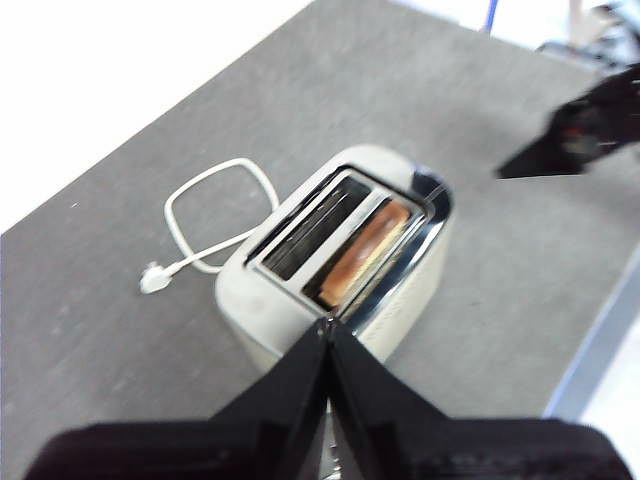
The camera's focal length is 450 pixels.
* **the toaster near 341,260 distance from lens:** 424 mm
* **farther item, the plug near 154,280 vs the spot at 579,422:** the plug near 154,280
* **more distant: the bread near 365,250 or the spot at 526,118:** the spot at 526,118
* **farther object (the spot at 587,197 | the spot at 383,101):** the spot at 383,101
* **the spot at 124,233 distance from lens:** 710 mm
* **more distant: the spot at 306,438 or the spot at 108,77:** the spot at 108,77
